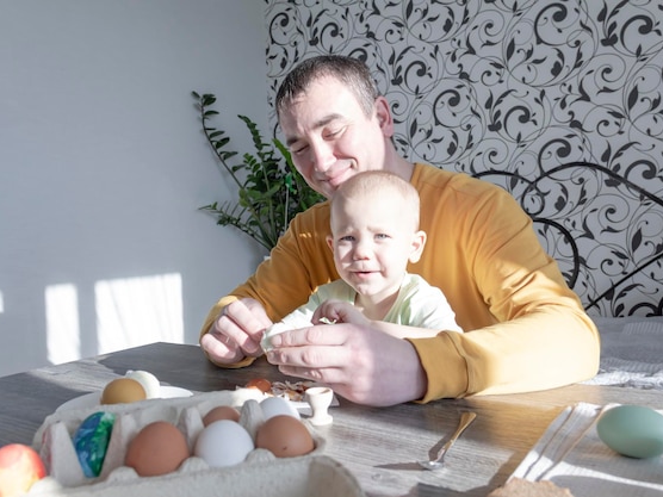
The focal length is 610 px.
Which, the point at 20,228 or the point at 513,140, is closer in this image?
the point at 20,228

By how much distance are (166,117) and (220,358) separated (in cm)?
235

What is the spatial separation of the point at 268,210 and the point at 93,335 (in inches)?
46.9

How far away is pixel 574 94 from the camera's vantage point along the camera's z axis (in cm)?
288

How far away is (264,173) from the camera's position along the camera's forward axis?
356 centimetres

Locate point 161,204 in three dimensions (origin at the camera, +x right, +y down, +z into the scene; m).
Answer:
(-0.87, -0.23, 3.13)

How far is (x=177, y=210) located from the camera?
10.5 feet

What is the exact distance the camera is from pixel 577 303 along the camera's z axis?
3.65ft

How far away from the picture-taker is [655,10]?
8.86ft

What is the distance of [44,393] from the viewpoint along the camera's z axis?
95 cm

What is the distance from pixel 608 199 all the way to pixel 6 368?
2.71 m

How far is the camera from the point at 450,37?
3.23 meters

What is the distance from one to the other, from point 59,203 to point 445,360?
2268 mm

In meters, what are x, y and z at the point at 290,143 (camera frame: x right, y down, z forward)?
(-0.10, -0.24, 1.41)

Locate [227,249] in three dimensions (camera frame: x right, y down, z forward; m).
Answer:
(-0.61, 0.01, 3.55)

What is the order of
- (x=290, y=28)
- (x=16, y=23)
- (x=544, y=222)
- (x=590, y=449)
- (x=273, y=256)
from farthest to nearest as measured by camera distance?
(x=290, y=28) > (x=544, y=222) > (x=16, y=23) > (x=273, y=256) > (x=590, y=449)

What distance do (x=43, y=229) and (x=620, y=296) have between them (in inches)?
103

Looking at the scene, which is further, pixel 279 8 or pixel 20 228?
pixel 279 8

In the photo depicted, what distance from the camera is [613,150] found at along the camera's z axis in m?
2.81

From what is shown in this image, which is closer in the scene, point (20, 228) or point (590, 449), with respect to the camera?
point (590, 449)

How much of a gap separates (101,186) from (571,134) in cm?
223

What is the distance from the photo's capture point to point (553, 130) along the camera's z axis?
2943 millimetres

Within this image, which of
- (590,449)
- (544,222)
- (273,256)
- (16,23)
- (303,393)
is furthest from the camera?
(544,222)
